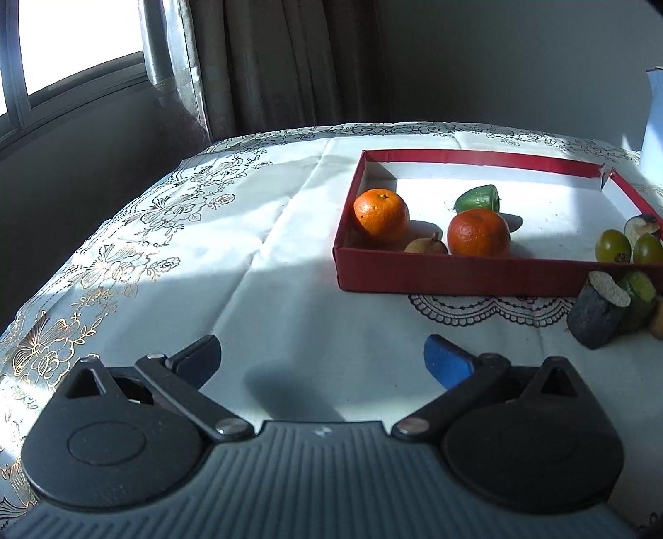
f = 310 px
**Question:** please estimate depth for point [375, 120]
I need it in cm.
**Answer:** 118.0 centimetres

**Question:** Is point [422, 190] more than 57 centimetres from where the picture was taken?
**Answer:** no

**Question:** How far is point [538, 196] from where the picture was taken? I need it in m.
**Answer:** 0.262 metres

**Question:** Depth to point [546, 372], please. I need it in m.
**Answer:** 0.074 metres

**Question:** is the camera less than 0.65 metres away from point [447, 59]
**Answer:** no

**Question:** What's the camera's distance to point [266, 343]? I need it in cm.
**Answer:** 17.2 centimetres

